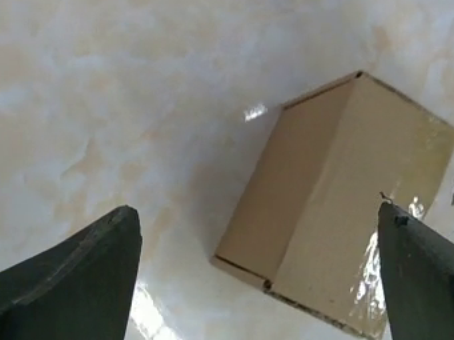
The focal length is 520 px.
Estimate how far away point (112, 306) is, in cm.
12.1
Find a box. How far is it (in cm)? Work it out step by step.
Location: (350, 144)
Opposite edges: (293, 304), (393, 89)
Size in the image = √((393 − 293)² + (304 − 89)²) = 237 px
Real size ≈ 11.0 cm
Distance = focal length × real size ÷ size in the image = 520 × 11.0 ÷ 237 = 24.1 cm
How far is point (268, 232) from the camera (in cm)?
25.5
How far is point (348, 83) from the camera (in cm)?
25.3
